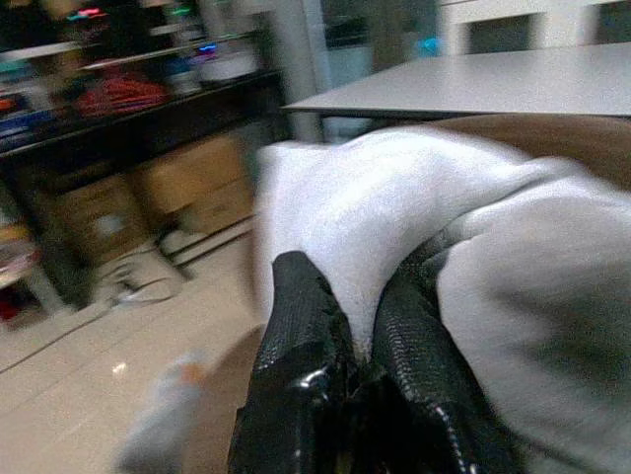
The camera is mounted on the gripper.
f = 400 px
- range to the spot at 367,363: 6.4 centimeters
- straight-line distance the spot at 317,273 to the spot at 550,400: 4.2 centimeters
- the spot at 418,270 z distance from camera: 7.7 centimeters
